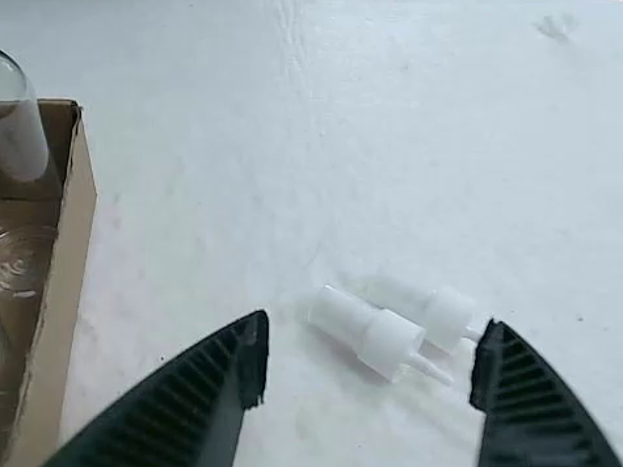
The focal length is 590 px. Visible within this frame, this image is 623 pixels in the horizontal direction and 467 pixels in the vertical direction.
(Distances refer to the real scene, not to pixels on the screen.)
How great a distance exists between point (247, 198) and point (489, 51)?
0.666 feet

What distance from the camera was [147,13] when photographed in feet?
1.23

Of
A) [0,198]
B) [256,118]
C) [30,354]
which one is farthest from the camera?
[256,118]

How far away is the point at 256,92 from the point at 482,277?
159 millimetres

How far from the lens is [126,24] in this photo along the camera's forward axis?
0.36m

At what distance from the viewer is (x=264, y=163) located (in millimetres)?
293

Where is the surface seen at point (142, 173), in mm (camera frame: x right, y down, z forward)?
(-80, -28, 280)

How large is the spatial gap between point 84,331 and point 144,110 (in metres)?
0.13

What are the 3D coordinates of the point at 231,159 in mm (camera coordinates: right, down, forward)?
(-40, -37, 293)

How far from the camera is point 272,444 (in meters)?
0.20

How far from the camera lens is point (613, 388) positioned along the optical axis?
0.763ft

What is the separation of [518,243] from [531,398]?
0.18 metres

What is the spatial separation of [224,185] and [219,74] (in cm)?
9.1

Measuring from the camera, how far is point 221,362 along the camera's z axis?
115 millimetres

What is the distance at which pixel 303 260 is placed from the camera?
0.26 m

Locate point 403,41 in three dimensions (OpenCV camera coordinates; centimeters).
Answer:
(5.8, -12.2, 38.1)

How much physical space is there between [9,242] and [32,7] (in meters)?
0.20

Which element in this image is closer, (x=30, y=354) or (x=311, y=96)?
(x=30, y=354)

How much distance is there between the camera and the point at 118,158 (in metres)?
0.28

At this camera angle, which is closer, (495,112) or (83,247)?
(83,247)

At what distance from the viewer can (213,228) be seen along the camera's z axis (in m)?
0.26

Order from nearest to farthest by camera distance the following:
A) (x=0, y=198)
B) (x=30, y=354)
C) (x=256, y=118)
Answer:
(x=30, y=354) → (x=0, y=198) → (x=256, y=118)
